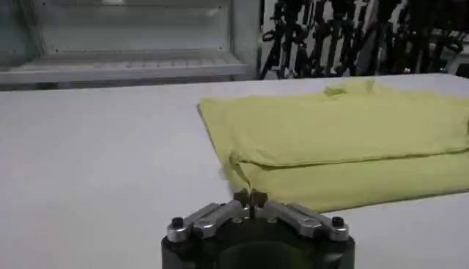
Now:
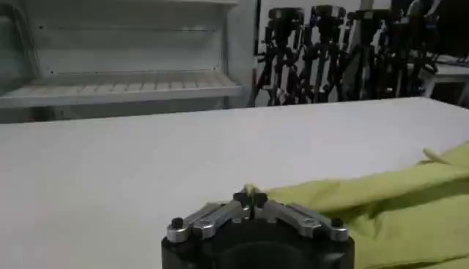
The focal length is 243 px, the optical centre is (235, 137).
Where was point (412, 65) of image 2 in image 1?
[434, 45]
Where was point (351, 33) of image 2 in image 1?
[367, 10]
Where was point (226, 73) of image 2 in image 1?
[233, 53]
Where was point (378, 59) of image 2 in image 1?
[396, 39]
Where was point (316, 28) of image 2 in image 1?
[328, 3]
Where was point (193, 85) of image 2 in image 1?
[198, 63]
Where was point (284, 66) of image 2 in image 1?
[293, 43]
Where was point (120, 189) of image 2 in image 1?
[98, 154]
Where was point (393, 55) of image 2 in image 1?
[414, 33]
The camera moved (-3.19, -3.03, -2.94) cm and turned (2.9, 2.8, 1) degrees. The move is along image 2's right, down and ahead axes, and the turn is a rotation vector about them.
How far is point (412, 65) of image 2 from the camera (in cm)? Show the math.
In image 1: (434, 45)
Lens distortion: small
Corrected for the turn = (434, 45) rotated by (-2.9, -2.8, -1) degrees = (410, 59)
Parallax in y = 59 − 65 = -6 px, too small to triangulate
Estimated depth ≈ 137.6 cm
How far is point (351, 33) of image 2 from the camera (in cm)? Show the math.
In image 1: (367, 10)
Lens distortion: small
Corrected for the turn = (367, 10) rotated by (-2.9, -2.8, -1) degrees = (347, 26)
Parallax in y = 26 − 33 = -7 px, too small to triangulate
Estimated depth ≈ 145.1 cm
